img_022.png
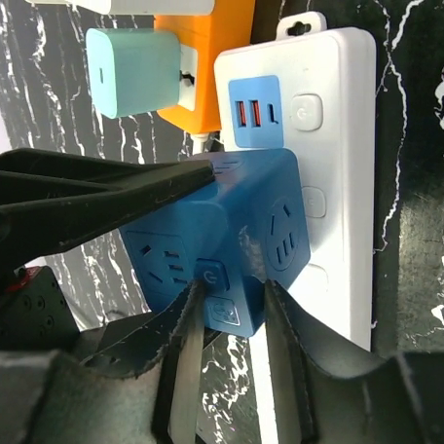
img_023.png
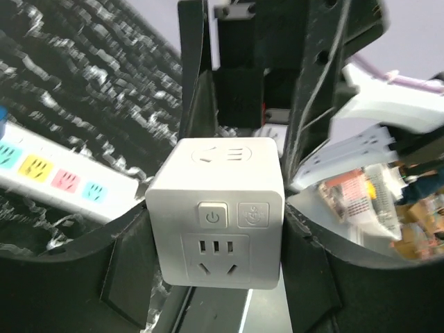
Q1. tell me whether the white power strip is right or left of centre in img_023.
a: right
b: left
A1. b

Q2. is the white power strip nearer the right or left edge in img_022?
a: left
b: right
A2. b

